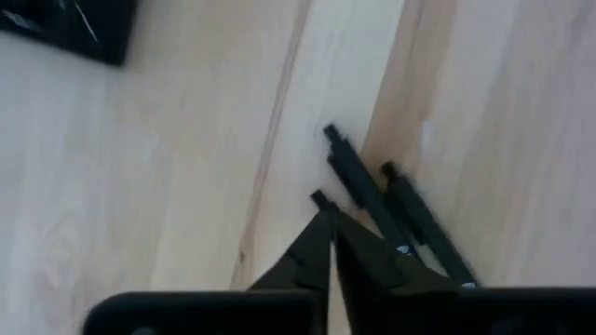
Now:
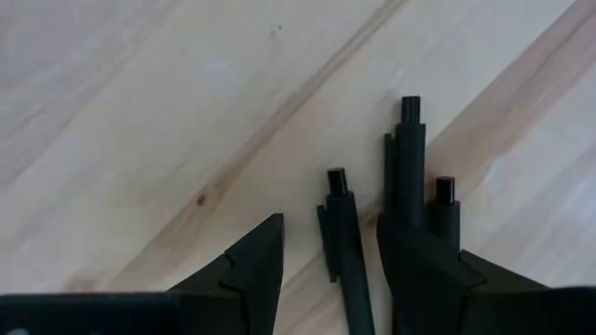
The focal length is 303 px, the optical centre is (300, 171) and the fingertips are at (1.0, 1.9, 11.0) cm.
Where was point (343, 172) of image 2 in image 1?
[319, 191]
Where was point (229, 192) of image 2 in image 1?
[255, 240]
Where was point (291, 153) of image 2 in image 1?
[279, 198]
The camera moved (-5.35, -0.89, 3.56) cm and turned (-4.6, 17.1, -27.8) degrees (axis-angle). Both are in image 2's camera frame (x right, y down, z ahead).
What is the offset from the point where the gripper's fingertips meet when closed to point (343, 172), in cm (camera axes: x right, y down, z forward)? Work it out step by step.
In image 1: (319, 191)
Lens distortion: small
Corrected for the turn = (319, 191) rotated by (4.6, -17.1, 27.8) degrees = (225, 152)
Parallax in x = 225 - 343 = -118 px
Pixels from centre = 225 - 300 = -75 px
Depth = (focal length × move right - pixels from centre × move ahead) / parallax = (303 × (-5.35) - (-75) × 3.56) / (-118) = (-1621.05 - (-267)) / (-118) = -1354.05 / (-118) = 11.5 cm
Right of the camera = (x - centre x) × depth / focal length = (343 - 300) × 11.5 / 303 = 1.6 cm
Down from the camera = (y - centre y) × depth / focal length = (172 - 171) × 11.5 / 303 = 0.0 cm
Offset = (right, down, depth) - fingertips = (1.6, 0.0, 11.5) - (1.0, 1.9, 11.0) = (0.6, -1.9, 0.5) cm
Between the fingers? maybe
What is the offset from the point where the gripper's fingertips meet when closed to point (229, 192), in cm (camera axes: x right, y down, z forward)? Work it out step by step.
In image 1: (255, 240)
Lens distortion: small
Corrected for the turn = (255, 240) rotated by (4.6, -17.1, 27.8) degrees = (135, 167)
Parallax in x = 135 - 229 = -94 px
Pixels from centre = 135 - 300 = -165 px
Depth = (focal length × move right - pixels from centre × move ahead) / parallax = (303 × (-5.35) - (-165) × 3.56) / (-94) = (-1621.05 - (-587.4)) / (-94) = -1033.65 / (-94) = 11.0 cm
Right of the camera = (x - centre x) × depth / focal length = (229 - 300) × 11.0 / 303 = -2.6 cm
Down from the camera = (y - centre y) × depth / focal length = (192 - 171) × 11.0 / 303 = 0.8 cm
Offset = (right, down, depth) - fingertips = (-2.6, 0.8, 11.0) - (1.0, 1.9, 11.0) = (-3.6, -1.1, 0.0) cm
Between the fingers? maybe
